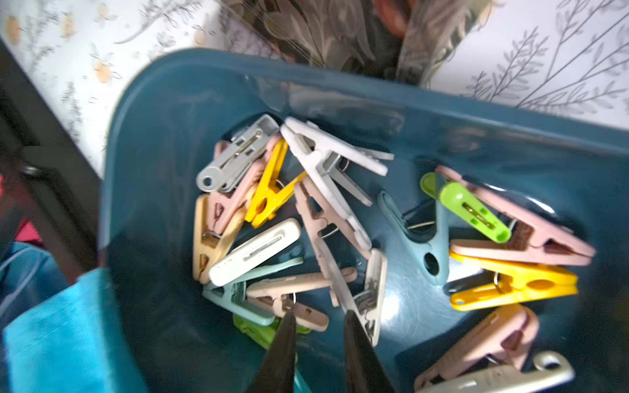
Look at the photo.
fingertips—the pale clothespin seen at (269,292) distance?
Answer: 2.1 in
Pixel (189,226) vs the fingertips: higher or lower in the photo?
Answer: higher
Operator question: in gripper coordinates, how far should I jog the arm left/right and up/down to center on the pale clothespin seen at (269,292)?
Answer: left 1.2 in / down 1.0 in
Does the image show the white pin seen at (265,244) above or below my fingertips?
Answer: above
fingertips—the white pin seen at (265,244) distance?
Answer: 2.2 in
